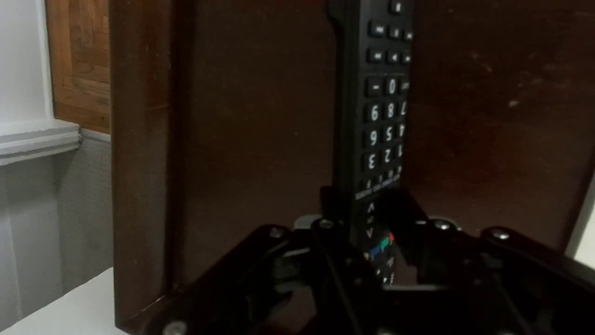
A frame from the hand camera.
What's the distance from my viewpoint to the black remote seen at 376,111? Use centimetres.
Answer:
Looks like 14.5 centimetres.
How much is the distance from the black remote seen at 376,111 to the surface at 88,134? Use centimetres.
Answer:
My estimate is 142.2 centimetres.
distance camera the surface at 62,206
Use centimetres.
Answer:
Roughly 145.4 centimetres from the viewpoint.
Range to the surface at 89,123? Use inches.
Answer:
Depth: 51.1 inches.
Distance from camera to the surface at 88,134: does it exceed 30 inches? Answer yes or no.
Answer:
yes
